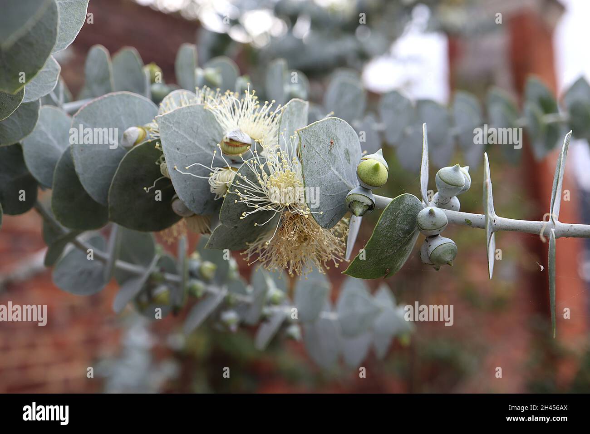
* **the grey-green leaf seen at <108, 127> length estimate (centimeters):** 3.6
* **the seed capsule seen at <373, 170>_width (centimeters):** 1.0
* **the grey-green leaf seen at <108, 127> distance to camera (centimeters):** 24.3
